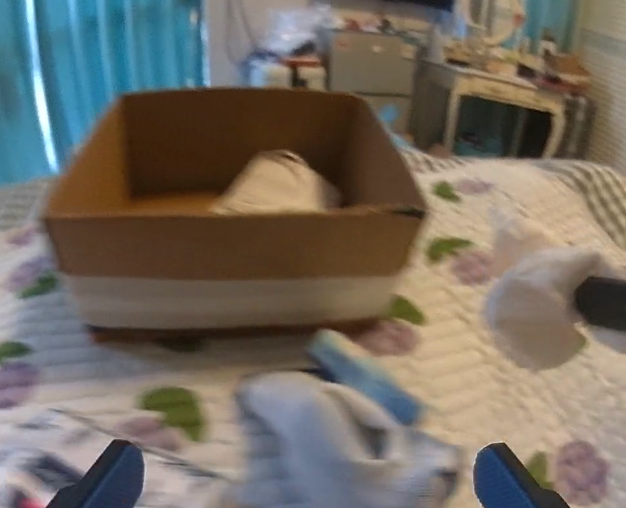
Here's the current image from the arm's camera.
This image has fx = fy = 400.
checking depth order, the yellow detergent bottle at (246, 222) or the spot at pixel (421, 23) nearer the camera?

Not found.

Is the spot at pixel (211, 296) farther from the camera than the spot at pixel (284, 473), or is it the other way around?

The spot at pixel (211, 296).

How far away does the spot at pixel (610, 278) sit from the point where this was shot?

4.7 inches.

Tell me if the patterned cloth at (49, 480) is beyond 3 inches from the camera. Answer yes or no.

Yes.

